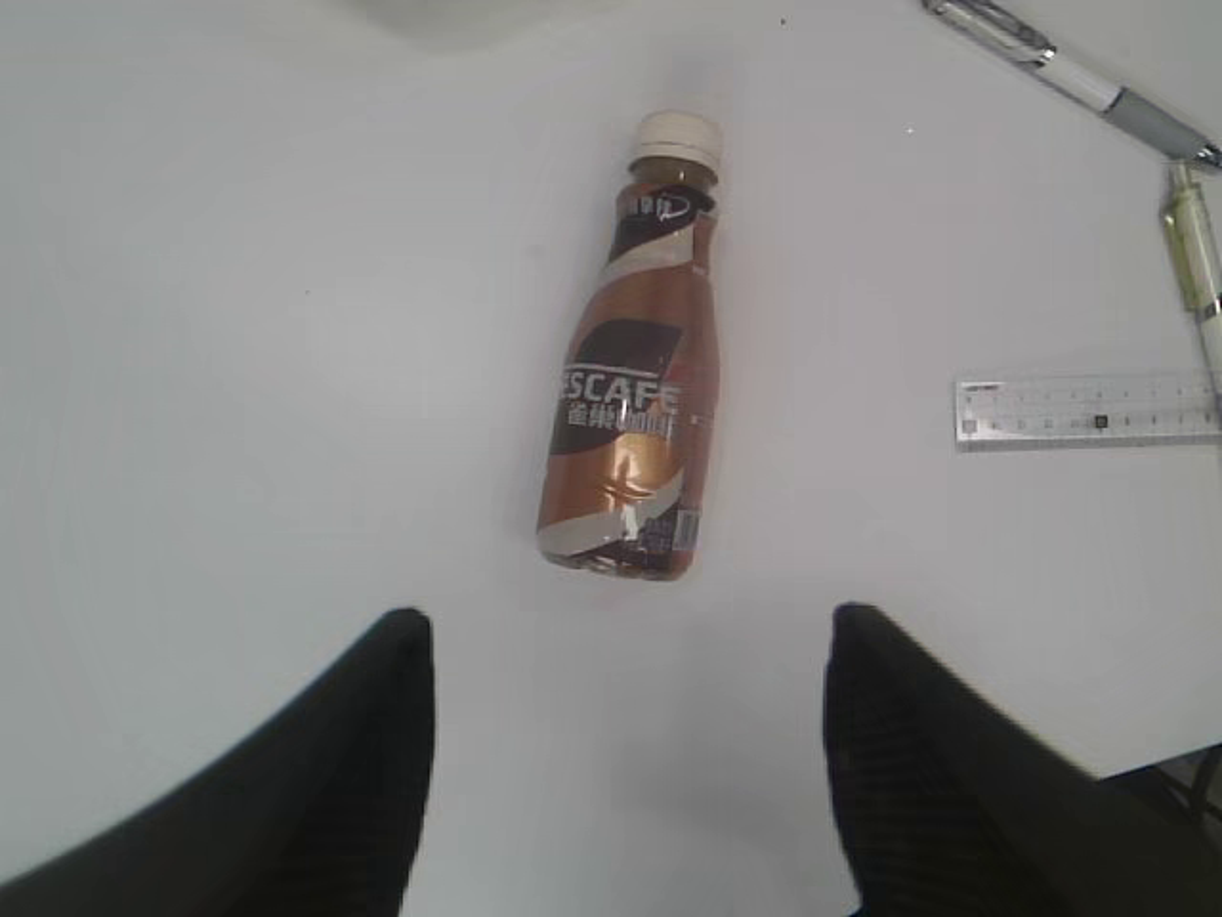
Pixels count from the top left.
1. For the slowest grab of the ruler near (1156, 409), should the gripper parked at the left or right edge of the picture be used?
left
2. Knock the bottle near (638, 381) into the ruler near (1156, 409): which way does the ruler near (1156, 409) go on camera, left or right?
right
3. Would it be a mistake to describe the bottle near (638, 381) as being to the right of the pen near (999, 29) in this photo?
yes
